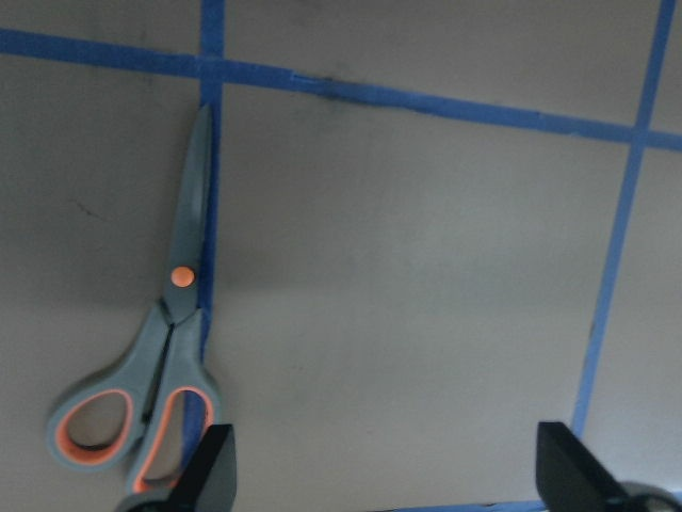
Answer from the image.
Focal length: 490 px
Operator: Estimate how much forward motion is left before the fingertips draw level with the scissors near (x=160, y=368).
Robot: 8.2 centimeters
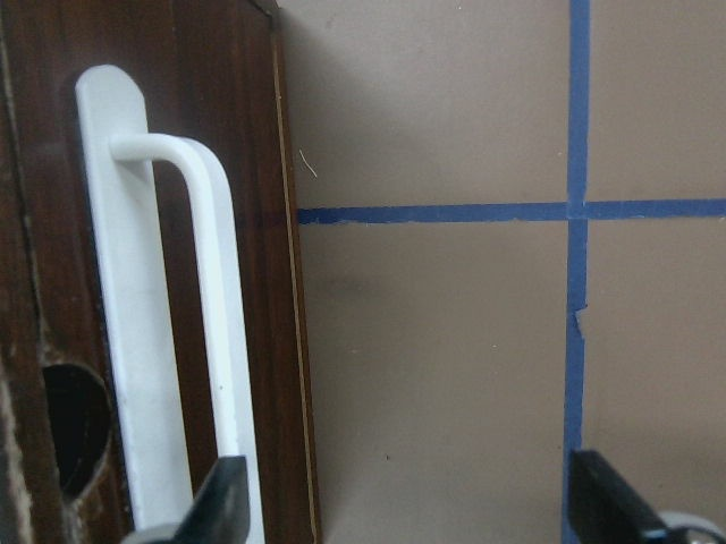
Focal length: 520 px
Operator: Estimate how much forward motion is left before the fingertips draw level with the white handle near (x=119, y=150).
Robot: 0.6 centimeters
